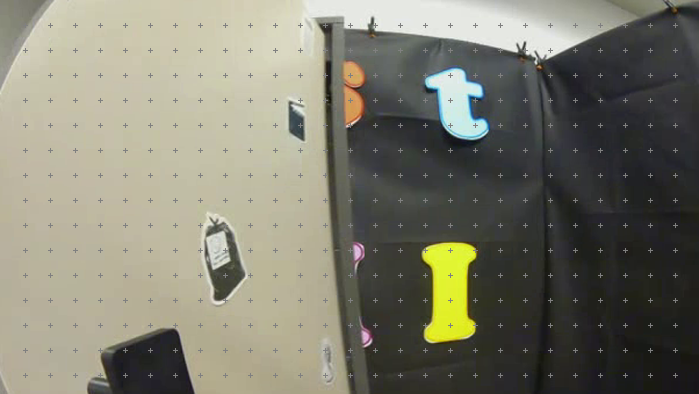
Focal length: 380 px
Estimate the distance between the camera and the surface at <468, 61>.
approximately 1.140 m
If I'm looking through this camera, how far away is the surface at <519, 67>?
approximately 1.170 m
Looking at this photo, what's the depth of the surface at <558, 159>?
approximately 1.088 m
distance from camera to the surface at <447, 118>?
approximately 1.086 m
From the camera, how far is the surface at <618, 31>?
approximately 0.782 m
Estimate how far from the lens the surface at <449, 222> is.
approximately 1.050 m
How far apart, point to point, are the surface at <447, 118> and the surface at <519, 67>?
approximately 0.398 m
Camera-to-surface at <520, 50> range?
approximately 1.185 m
